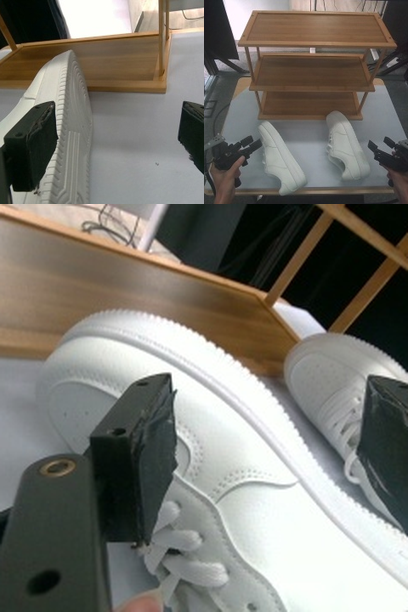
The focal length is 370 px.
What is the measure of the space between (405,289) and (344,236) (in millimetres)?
460

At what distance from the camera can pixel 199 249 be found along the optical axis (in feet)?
6.884

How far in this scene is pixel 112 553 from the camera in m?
0.205

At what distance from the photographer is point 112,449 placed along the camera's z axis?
7.7cm

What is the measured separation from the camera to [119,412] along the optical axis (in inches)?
3.41

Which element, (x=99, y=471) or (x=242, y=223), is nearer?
(x=99, y=471)

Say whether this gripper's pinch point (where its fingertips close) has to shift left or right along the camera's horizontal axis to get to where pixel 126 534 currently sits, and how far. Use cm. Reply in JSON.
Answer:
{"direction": "left", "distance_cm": 3.4}

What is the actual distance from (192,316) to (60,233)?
0.168m

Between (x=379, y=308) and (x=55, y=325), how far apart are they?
4.190 feet

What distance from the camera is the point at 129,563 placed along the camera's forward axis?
0.205 m

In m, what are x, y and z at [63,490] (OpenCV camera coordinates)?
(-0.025, 0.015, 0.069)

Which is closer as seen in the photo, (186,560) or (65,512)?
(65,512)

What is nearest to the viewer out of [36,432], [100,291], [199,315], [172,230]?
[36,432]

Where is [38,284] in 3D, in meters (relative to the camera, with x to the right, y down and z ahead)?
(-0.142, -0.107, 0.337)

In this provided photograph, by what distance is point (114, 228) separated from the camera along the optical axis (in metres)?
2.325

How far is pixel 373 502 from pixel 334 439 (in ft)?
0.238

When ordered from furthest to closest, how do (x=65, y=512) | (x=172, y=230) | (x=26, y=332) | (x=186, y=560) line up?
1. (x=172, y=230)
2. (x=26, y=332)
3. (x=186, y=560)
4. (x=65, y=512)

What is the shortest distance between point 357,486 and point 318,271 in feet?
4.865

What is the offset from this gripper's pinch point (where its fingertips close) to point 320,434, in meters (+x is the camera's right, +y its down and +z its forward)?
(0.115, 0.034, 0.299)

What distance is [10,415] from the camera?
236 mm

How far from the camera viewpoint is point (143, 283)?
44.6 centimetres

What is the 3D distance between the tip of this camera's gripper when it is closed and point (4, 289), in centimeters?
28.1

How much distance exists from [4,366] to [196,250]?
2.058m

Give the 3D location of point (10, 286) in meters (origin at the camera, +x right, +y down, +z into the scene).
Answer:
(-0.155, -0.099, 0.317)

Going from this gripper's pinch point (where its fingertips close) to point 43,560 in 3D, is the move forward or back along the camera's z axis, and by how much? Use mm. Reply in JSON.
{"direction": "back", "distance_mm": 52}

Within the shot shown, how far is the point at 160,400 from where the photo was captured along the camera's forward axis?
9.6cm

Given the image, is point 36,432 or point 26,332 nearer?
point 36,432
